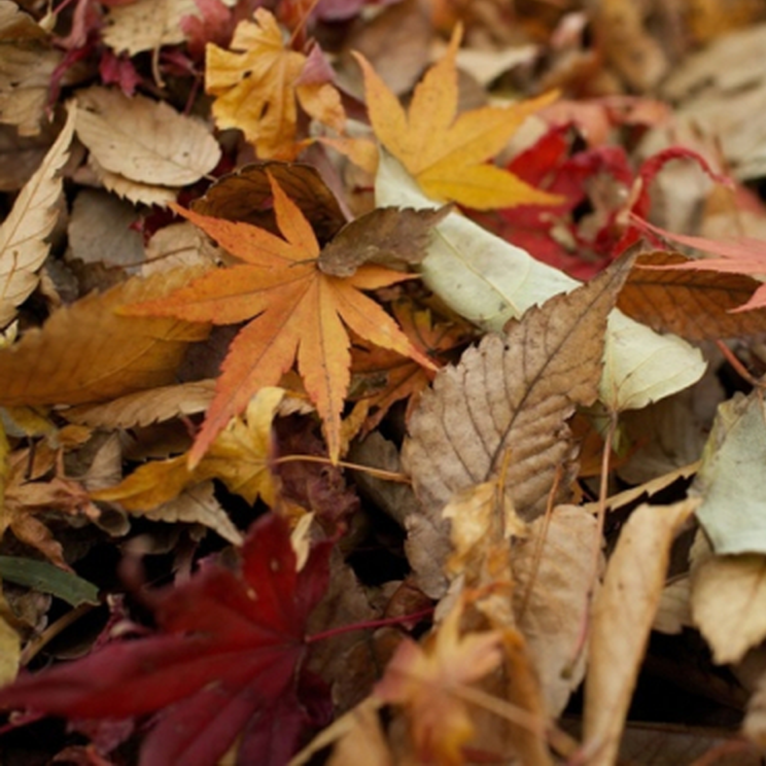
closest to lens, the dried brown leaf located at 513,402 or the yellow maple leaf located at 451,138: dried brown leaf
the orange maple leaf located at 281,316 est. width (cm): 4.9
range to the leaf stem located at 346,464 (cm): 25.4
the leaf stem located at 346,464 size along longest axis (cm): 2.5
